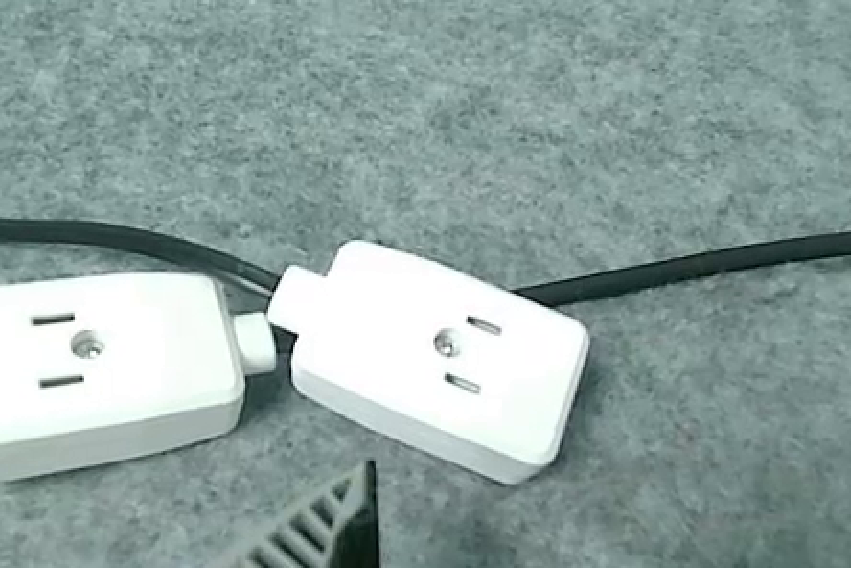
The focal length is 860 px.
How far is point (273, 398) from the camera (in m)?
0.152
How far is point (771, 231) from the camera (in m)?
0.172
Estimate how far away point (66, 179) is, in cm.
16.6
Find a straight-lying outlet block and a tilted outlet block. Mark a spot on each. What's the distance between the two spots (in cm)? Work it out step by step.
Straight-lying outlet block: pixel (75, 367), depth ~ 13.1 cm
Tilted outlet block: pixel (439, 359), depth ~ 13.9 cm
Gap across the image ~ 5.5 cm
Depth gap = 13.9 - 13.1 = 0.8 cm
Distance = sqrt(gap across the image**2 + depth gap**2) = sqrt(5.5**2 + 0.8**2) = 5.6 cm
